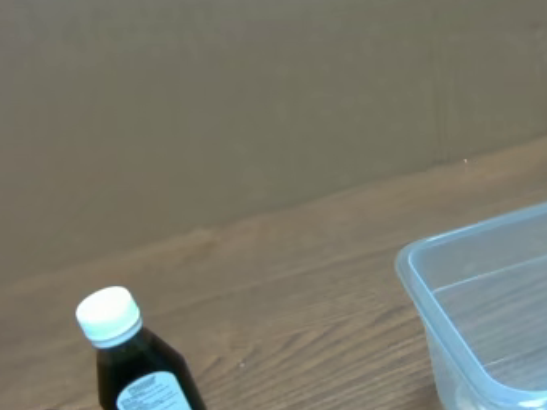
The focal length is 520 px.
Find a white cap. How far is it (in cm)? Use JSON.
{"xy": [106, 311], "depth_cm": 27.6}
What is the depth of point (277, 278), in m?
0.48
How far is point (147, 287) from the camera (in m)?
0.52
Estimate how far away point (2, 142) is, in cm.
53.0
